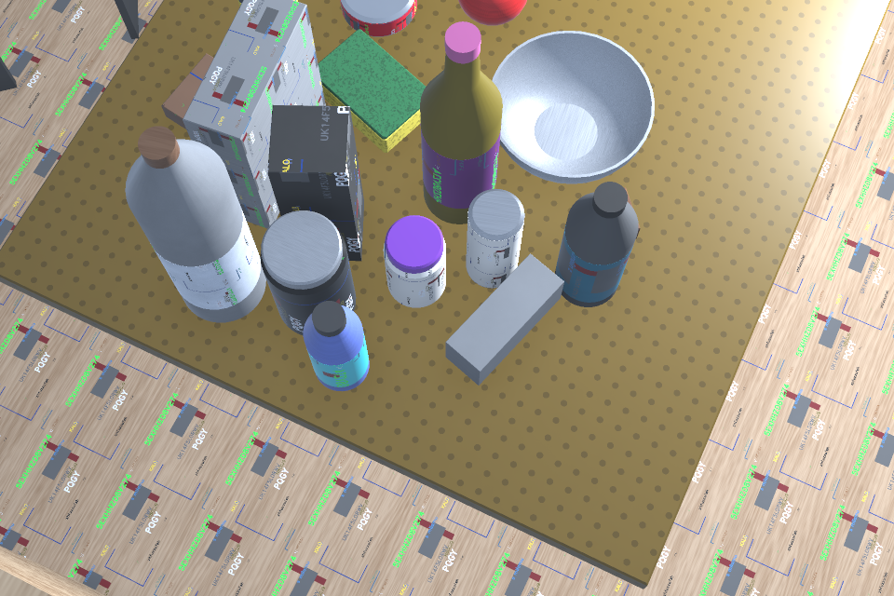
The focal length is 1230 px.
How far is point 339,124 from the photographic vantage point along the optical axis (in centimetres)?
109.8

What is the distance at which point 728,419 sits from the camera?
206.9 cm

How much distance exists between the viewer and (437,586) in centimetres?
197.5

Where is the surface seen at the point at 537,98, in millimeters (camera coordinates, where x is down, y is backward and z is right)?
(-216, -1333, 98)

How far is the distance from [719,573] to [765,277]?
857mm

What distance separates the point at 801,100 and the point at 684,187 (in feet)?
0.56

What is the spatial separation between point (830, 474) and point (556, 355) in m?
0.98

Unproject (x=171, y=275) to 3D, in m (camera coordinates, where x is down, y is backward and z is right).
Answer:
(-0.021, -1.155, -0.258)

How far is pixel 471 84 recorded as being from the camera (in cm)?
106.7

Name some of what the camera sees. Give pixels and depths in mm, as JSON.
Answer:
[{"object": "block", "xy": [504, 318], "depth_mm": 1202}, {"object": "box", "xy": [318, 168], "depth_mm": 1083}]

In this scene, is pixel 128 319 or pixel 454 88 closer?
pixel 454 88

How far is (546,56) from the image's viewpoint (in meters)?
1.31

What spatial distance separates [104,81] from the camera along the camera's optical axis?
2291 millimetres

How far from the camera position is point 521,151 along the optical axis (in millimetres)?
1303

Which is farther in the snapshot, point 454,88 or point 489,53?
point 489,53

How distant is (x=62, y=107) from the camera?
2.27 metres

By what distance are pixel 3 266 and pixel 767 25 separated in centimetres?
86.6

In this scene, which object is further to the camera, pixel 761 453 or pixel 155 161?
pixel 761 453
